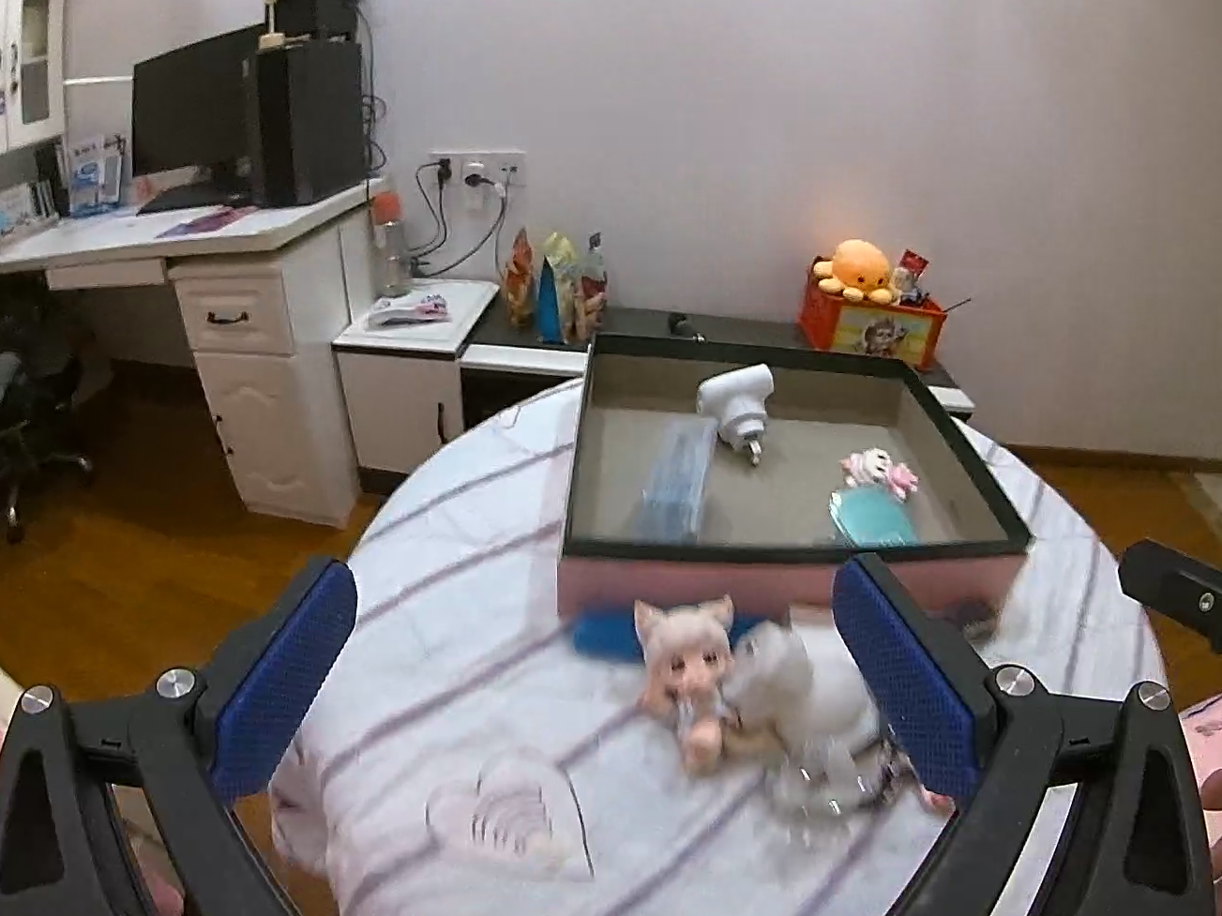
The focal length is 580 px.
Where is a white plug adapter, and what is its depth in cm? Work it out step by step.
Pixel: (731, 401)
Opposite edges: (696, 403), (767, 416)
Span in the image = sqrt((767 - 696)**2 + (416 - 403)**2) = 72 px
Physical span ~ 5.3 cm
Distance = focal length * physical span / span in the image = 580 * 5.3 / 72 = 42.7 cm
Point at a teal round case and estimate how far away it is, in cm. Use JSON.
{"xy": [872, 519], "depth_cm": 30.7}
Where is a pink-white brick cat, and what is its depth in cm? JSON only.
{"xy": [876, 473], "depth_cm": 35.9}
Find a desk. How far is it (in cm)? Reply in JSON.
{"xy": [163, 244], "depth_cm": 92.5}
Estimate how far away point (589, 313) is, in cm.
128.0
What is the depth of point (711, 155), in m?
1.28
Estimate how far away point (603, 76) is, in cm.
121.4
